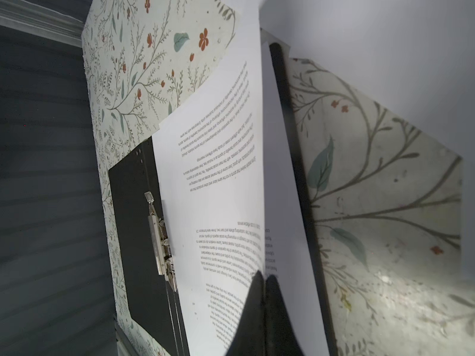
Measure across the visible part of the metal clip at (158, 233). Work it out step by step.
Actual size ~ 11.5 cm
Endpoints: (150, 192), (168, 281)
Size in the image = sqrt((168 - 150)**2 + (281 - 192)**2) = 91 px
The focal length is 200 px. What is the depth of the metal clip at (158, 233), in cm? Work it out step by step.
Distance from the camera = focal length * actual size / size in the image = 200 * 11.5 / 91 = 25.3 cm
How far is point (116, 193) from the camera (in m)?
0.414
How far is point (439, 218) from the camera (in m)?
0.090
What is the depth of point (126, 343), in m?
0.495
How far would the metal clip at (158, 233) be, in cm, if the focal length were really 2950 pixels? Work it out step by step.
Distance from the camera = focal length * actual size / size in the image = 2950 * 11.5 / 91 = 372.8 cm
